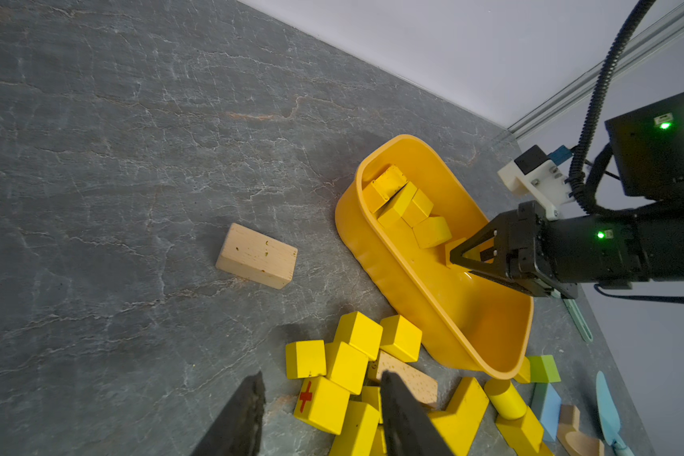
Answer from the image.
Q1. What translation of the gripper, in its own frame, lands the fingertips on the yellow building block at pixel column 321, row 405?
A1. 0.4 cm to the right, 10.6 cm down, 6.4 cm forward

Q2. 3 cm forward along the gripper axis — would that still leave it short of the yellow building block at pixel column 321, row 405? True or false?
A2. true

